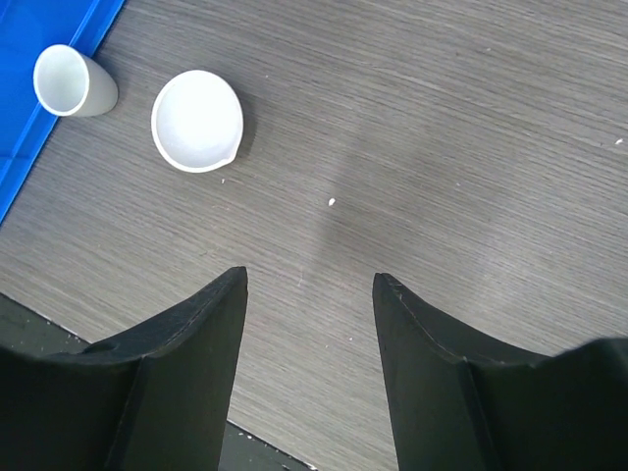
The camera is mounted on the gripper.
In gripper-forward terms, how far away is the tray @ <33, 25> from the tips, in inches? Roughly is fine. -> 7 inches
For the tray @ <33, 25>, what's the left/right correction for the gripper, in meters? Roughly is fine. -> left 0.17 meters
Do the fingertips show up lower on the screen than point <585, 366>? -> no
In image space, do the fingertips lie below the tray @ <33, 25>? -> yes
